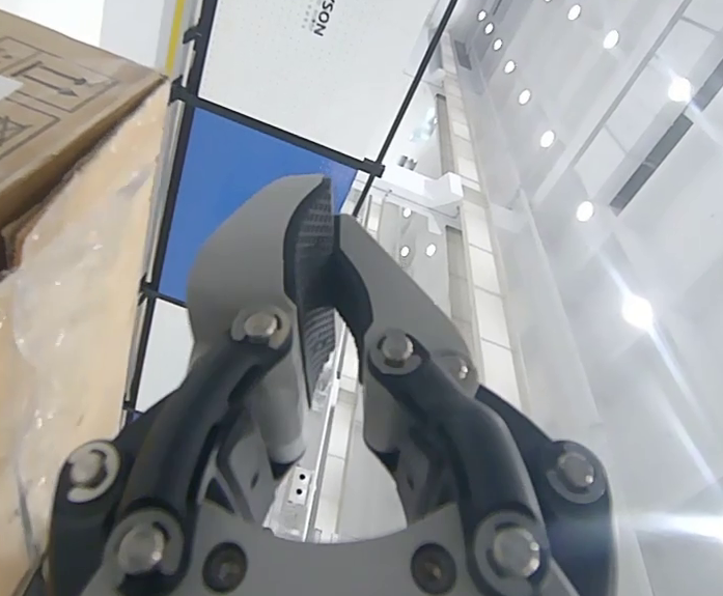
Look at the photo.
What's the camera's distance to the spot at (598, 545)?

7.0 cm

How far is the spot at (49, 180) to the spot at (407, 476)?

13.8 cm

Tell me how far into the scene the spot at (170, 47) sits, measured from the camera.

208.5 cm

How much distance separates the camera from the spot at (157, 232)?

294.0 cm

How far away from the viewer does the spot at (540, 491) sit?

7.7 cm

How do the spot at (26, 149) and the spot at (407, 476) compare, which is closer to the camera?

the spot at (407, 476)

